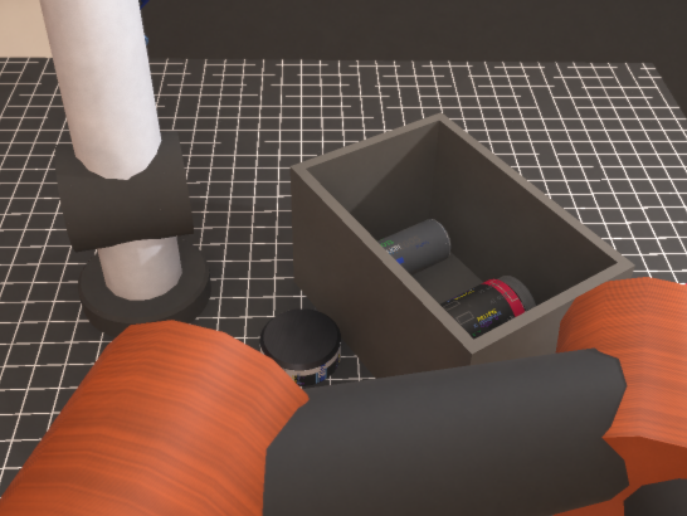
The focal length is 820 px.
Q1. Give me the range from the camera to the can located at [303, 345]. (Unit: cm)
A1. 86.2

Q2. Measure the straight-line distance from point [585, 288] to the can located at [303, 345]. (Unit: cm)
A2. 29.6

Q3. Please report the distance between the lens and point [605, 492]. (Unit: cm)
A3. 41.9

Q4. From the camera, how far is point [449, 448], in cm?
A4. 37.0

